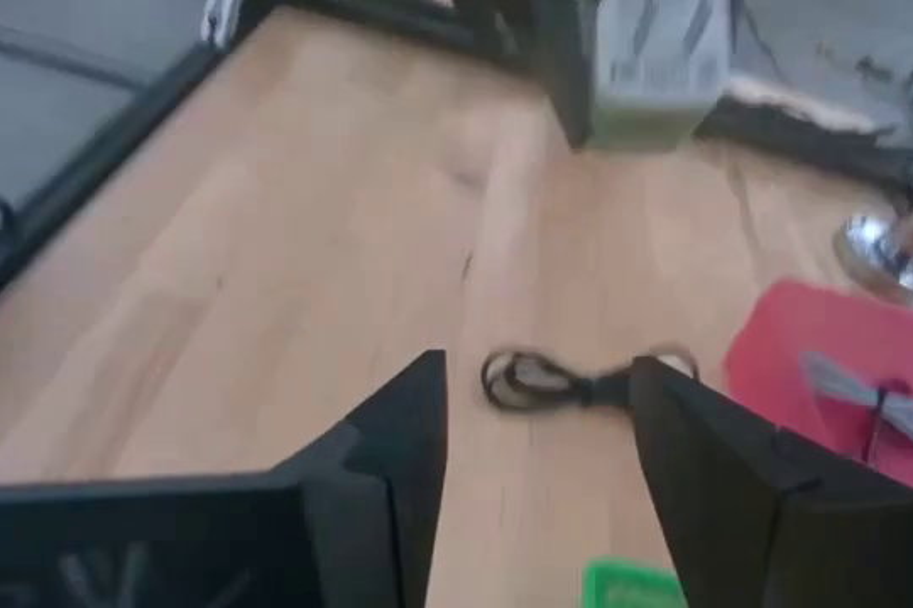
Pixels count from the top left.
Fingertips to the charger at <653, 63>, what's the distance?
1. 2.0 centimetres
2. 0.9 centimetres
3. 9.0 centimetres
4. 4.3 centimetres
3
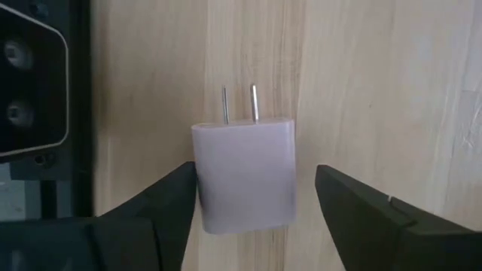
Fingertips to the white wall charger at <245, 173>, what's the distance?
1.8 centimetres
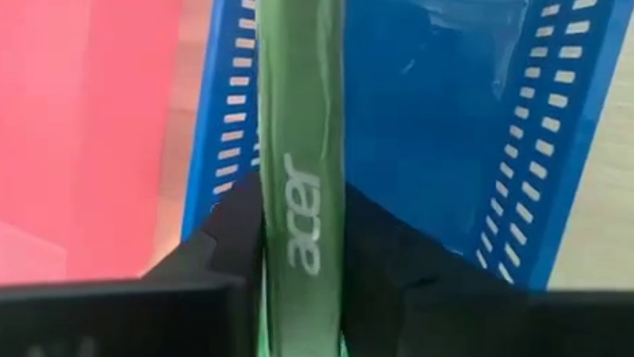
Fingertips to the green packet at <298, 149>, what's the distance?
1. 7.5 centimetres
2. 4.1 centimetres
2
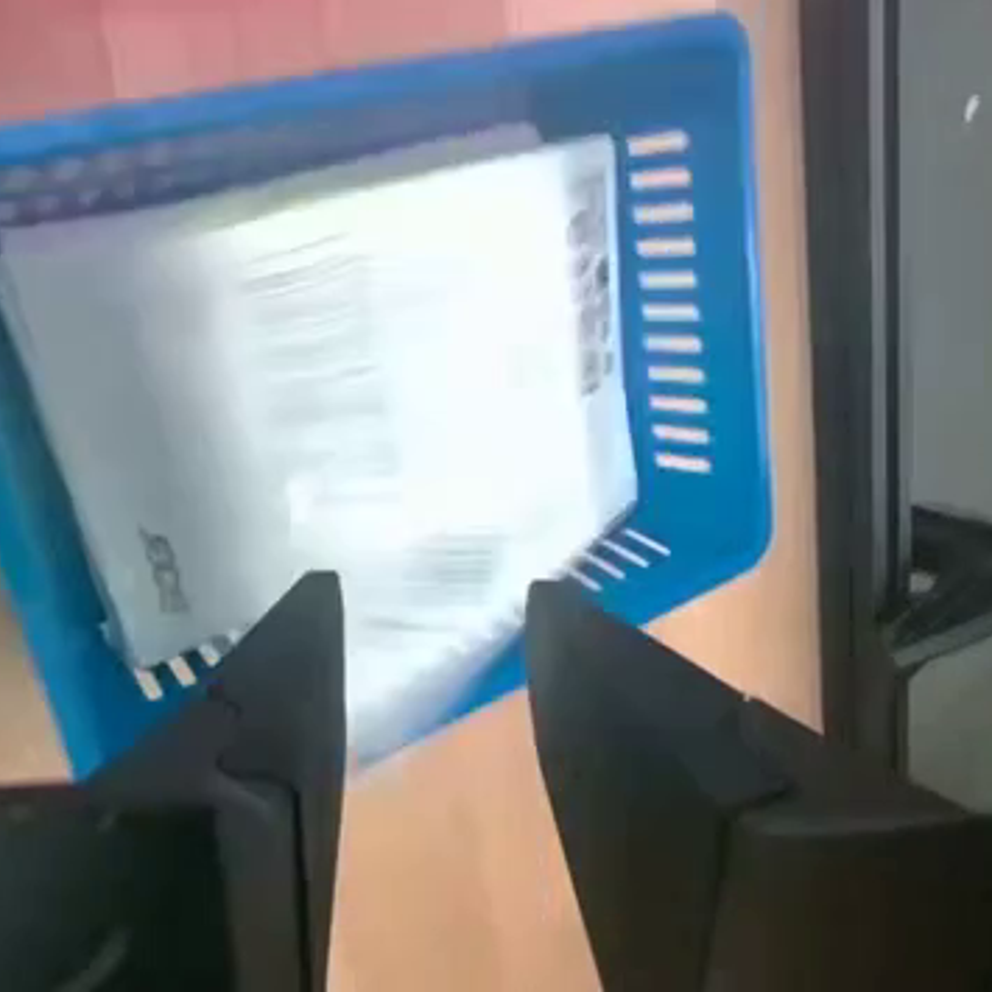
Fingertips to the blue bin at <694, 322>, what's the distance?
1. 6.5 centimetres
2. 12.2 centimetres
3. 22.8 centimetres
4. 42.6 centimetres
2
